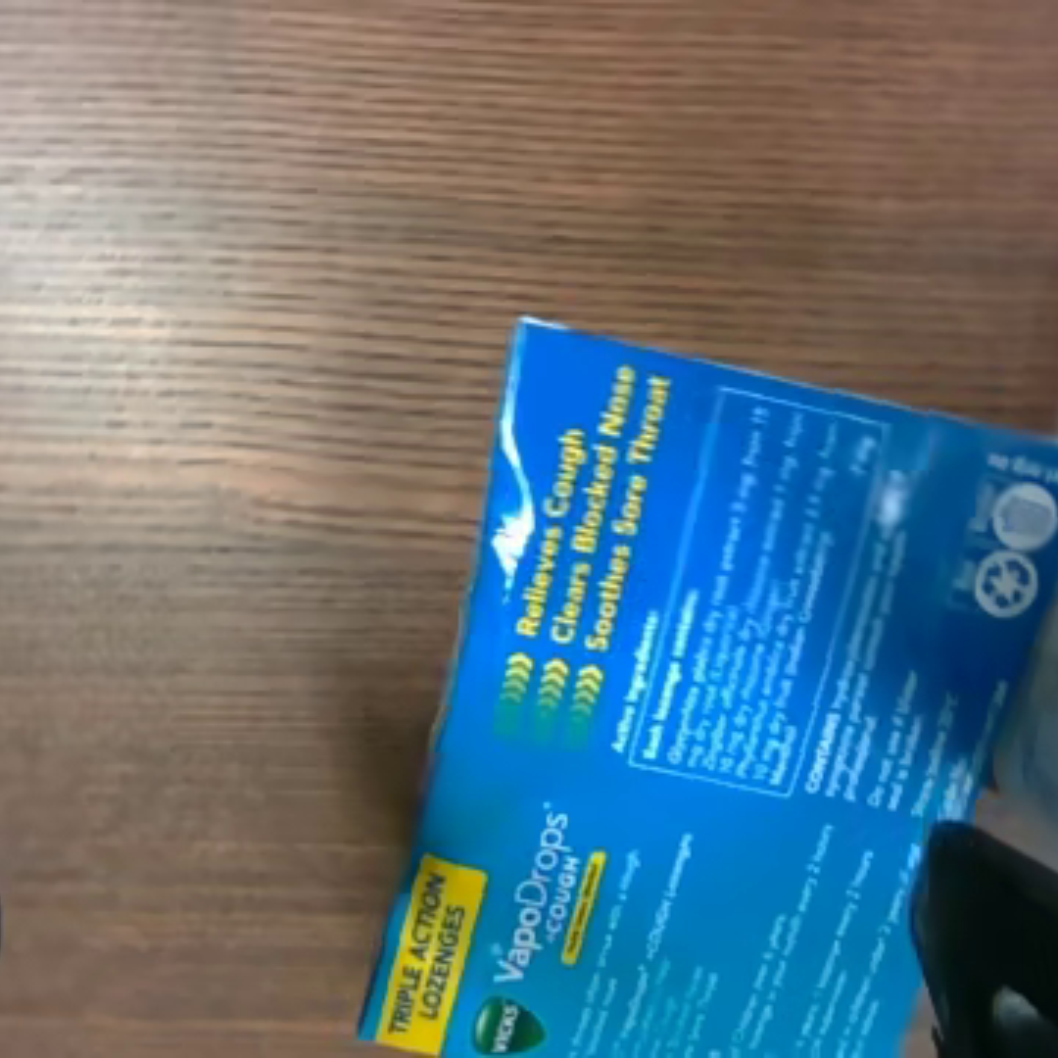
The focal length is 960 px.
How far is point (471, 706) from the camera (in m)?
0.134
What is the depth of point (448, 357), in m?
0.159
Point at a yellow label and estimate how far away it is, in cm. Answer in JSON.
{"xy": [448, 886], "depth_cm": 13.8}
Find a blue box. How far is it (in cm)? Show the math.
Position in the image: (774, 545)
Opposite edges: (450, 681), (971, 802)
Span in the image = sqrt((971 - 450)^2 + (802 - 681)^2) = 535 px
Actual span: about 7.6 cm
Distance from the camera = focal length * actual span / span in the image = 960 * 7.6 / 535 = 13.6 cm
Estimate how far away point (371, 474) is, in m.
0.162
